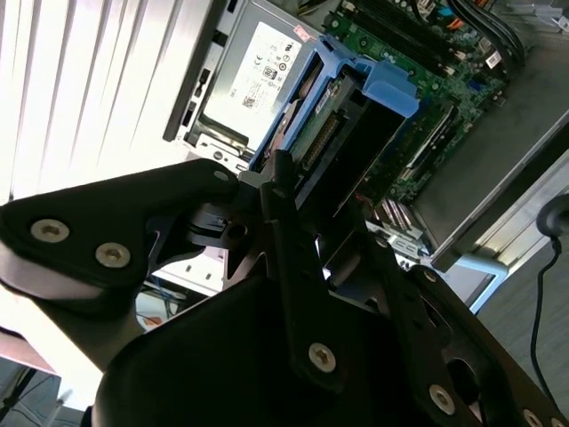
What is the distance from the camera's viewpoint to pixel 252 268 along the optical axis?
10.1 centimetres

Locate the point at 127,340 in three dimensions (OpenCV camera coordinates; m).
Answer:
(-0.031, 0.026, 0.069)

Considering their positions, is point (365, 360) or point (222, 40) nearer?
point (365, 360)

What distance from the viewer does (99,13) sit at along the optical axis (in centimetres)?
44.5

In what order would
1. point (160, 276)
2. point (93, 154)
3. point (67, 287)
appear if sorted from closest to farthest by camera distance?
point (67, 287) → point (93, 154) → point (160, 276)

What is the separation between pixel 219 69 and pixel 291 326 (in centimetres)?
30.6

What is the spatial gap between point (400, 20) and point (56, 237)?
18.20 inches

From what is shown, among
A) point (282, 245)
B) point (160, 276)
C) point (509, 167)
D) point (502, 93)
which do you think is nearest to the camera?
point (282, 245)

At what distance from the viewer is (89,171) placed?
1.839 feet

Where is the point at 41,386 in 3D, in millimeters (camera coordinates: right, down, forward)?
(-1500, 1083, 2153)

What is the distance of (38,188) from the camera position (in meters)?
0.579

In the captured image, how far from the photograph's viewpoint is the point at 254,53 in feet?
1.050

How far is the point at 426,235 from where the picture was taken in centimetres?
46.7

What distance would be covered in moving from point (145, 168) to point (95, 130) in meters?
0.089

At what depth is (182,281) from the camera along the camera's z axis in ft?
2.214

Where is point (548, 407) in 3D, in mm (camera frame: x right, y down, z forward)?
(65, 48, 85)

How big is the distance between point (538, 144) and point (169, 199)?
1.268 feet

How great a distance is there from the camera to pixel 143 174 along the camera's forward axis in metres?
0.097

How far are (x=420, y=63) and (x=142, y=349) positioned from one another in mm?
485

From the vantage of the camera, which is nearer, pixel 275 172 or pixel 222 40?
pixel 275 172

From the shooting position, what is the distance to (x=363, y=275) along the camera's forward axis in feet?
0.376

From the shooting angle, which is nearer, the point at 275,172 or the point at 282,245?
the point at 282,245

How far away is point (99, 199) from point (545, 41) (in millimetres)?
506
